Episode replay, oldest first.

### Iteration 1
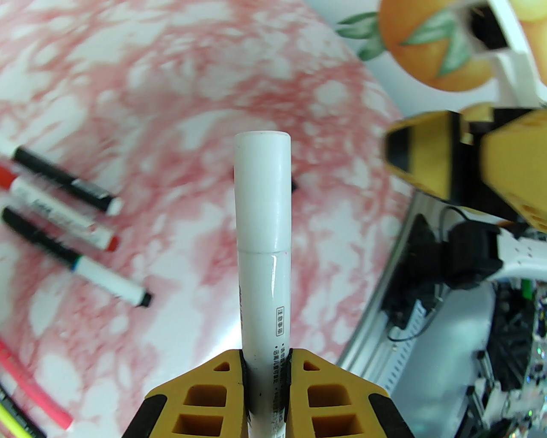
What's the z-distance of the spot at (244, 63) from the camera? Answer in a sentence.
The depth of the spot at (244, 63) is 32.0 cm.

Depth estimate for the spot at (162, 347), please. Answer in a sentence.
The scene depth at the spot at (162, 347) is 20.7 cm.

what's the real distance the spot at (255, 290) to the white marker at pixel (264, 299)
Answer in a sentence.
distance from the spot at (255, 290) to the white marker at pixel (264, 299) is roughly 0.4 cm


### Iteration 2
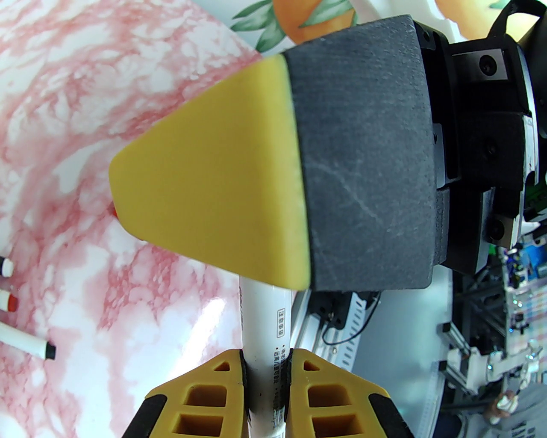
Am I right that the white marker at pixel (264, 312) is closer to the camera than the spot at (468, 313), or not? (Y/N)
Y

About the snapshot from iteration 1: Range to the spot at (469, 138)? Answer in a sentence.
In camera coordinates, the spot at (469, 138) has a depth of 15.5 cm.

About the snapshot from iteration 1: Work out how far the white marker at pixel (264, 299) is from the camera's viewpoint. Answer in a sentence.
Along the camera's viewing axis, the white marker at pixel (264, 299) is 7.6 cm out.

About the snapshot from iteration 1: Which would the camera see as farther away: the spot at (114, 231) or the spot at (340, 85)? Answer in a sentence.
In terms of distance to the camera, between the spot at (114, 231) and the spot at (340, 85) the larger belongs to the spot at (340, 85).

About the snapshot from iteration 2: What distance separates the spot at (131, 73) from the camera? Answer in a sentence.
The spot at (131, 73) is at a depth of 29.2 cm.

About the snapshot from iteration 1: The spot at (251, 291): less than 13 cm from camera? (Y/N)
Y

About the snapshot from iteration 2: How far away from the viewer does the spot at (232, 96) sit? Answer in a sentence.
From where the picture was taken, the spot at (232, 96) is about 3.6 cm away.

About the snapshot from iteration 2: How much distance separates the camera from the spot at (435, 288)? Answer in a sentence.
The spot at (435, 288) has a depth from the camera of 64.4 cm.

